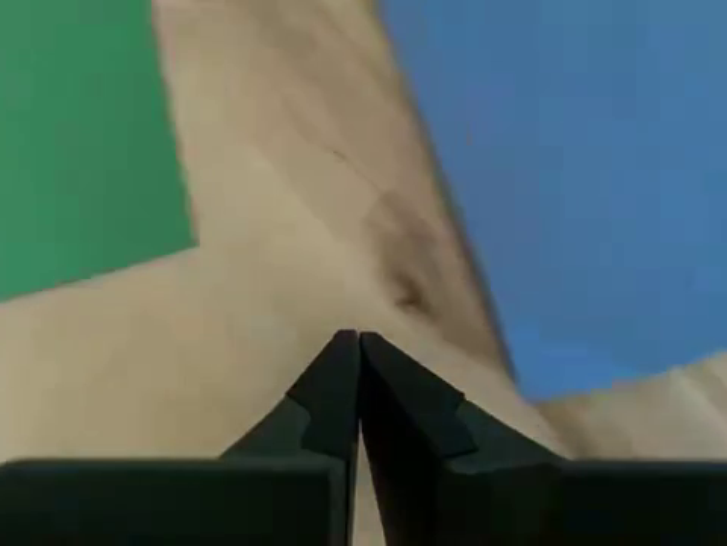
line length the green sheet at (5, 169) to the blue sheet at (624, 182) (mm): 147
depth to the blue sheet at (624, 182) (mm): 115
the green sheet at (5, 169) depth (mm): 114
